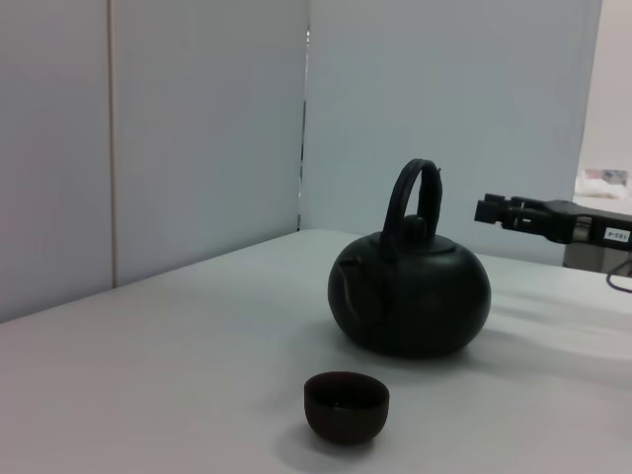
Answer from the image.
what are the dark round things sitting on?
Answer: a white tabletop
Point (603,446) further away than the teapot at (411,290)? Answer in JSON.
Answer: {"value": false}
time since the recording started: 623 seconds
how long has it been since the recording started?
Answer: it's been 623 seconds since the recording started.
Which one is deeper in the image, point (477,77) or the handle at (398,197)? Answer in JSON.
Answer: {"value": "point (477,77)"}
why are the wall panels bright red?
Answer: the wall panels aren't red, they're a pale grey.
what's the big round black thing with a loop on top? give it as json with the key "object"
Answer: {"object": "teapot"}
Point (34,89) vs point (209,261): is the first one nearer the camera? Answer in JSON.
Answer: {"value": true}
